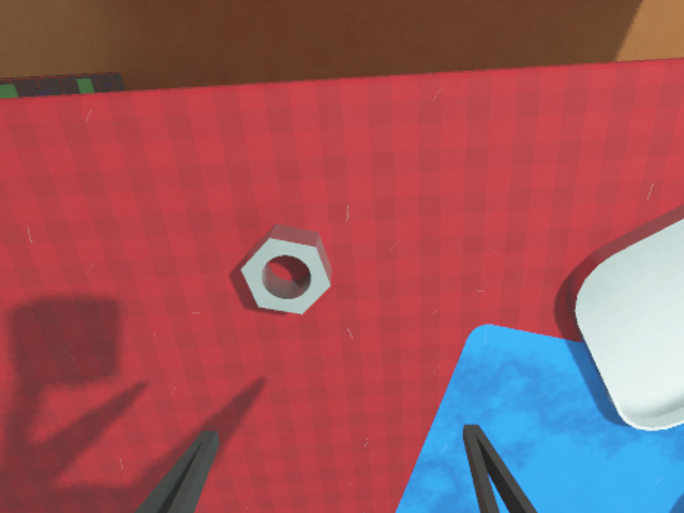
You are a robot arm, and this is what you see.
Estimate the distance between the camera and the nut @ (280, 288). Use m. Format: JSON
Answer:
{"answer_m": 0.233}
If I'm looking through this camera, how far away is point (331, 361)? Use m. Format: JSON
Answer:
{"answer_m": 0.265}
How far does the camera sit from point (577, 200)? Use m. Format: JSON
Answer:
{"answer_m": 0.222}
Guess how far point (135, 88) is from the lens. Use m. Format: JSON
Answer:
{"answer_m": 0.981}
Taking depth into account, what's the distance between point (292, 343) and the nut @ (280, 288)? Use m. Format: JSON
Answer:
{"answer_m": 0.044}
